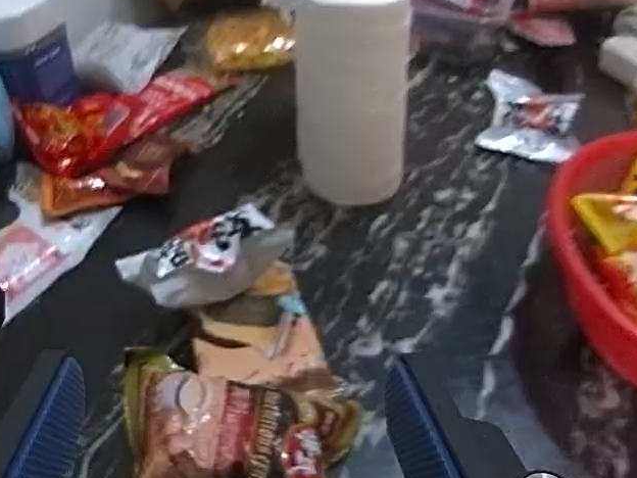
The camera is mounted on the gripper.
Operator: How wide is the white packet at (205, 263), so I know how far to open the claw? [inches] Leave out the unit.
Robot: 1.5
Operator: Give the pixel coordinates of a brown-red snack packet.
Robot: (228, 462)
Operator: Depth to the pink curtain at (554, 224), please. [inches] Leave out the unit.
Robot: No pink curtain in this image.
